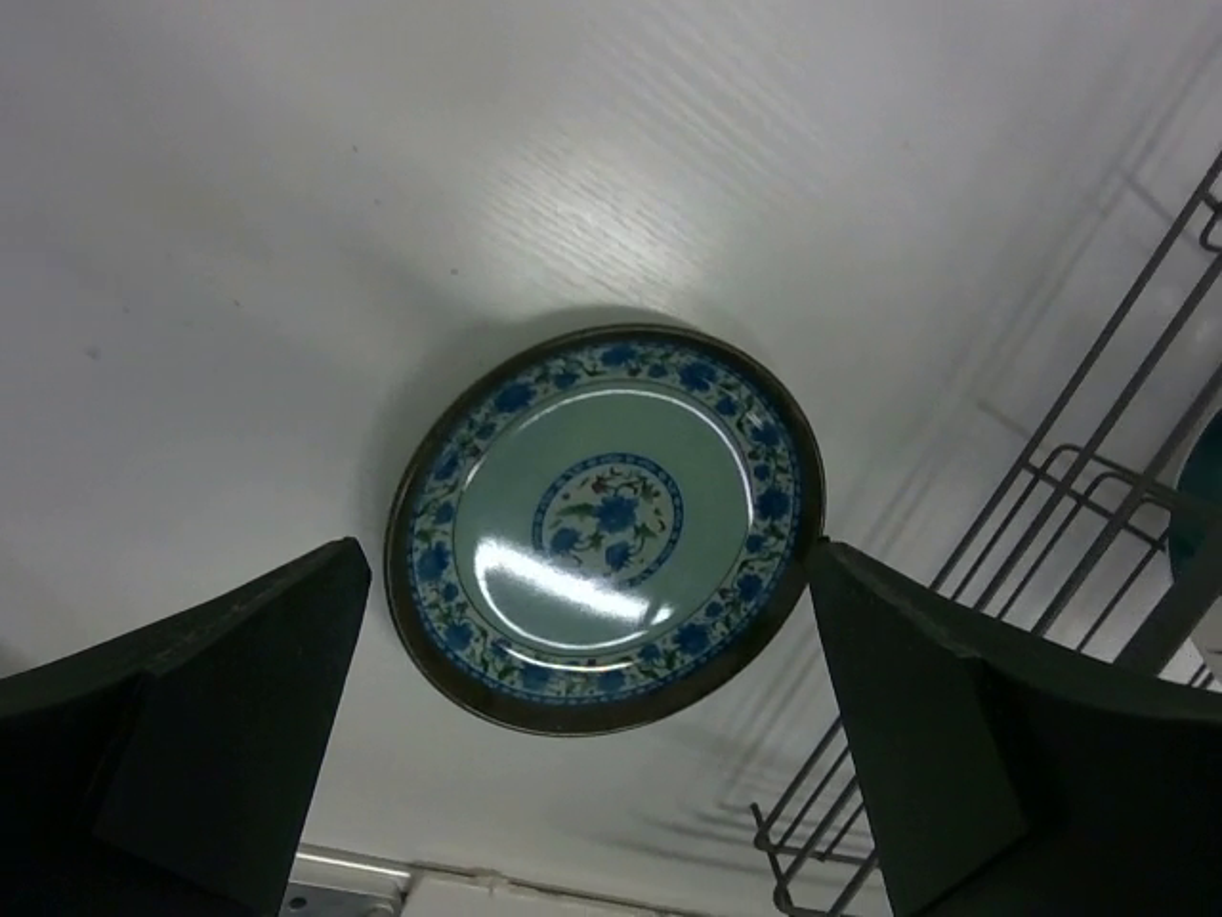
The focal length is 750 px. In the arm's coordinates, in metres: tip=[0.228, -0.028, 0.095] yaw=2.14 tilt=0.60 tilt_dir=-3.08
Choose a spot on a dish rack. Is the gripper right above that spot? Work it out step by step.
Dish rack: at (1058, 488)
Going straight down, the gripper lands at: (503, 426)
Error right in the picture ≈ 0.227 m
Error up in the picture ≈ -0.051 m
Picture right, in the arm's axes = (cos(yaw), sin(yaw)) = (cos(2.14), sin(2.14)) = (-0.539, 0.842)
Picture up, in the arm's axes = (-sin(yaw), cos(yaw)) = (-0.842, -0.539)
Move = error right × picture right + error up × picture up = 0.227 × (-0.539, 0.842) + (-0.051) × (-0.842, -0.539) = (-0.079, 0.219) m
New position = tip + move = (0.228, -0.028) + (-0.079, 0.219) = (0.149, 0.191) m
Distance to move = √((-0.079)² + 0.219²) = 0.233 m
Lined up (within 0.02 m)? 0.233 ≥ 0.02, so no
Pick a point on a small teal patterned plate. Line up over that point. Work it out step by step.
Small teal patterned plate: at (608, 514)
Going straight down, the gripper lands at: (503, 426)
Error right in the picture ≈ 0.034 m
Error up in the picture ≈ -0.037 m
Picture right, in the arm's axes = (cos(yaw), sin(yaw)) = (cos(2.14), sin(2.14)) = (-0.539, 0.842)
Picture up, in the arm's axes = (-sin(yaw), cos(yaw)) = (-0.842, -0.539)
Move = error right × picture right + error up × picture up = 0.034 × (-0.539, 0.842) + (-0.037) × (-0.842, -0.539) = (0.013, 0.049) m
New position = tip + move = (0.228, -0.028) + (0.013, 0.049) = (0.241, 0.021) m
Distance to move = √(0.013² + 0.049²) = 0.051 m
Already lined up (within 0.02 m)? 0.051 ≥ 0.02, so no
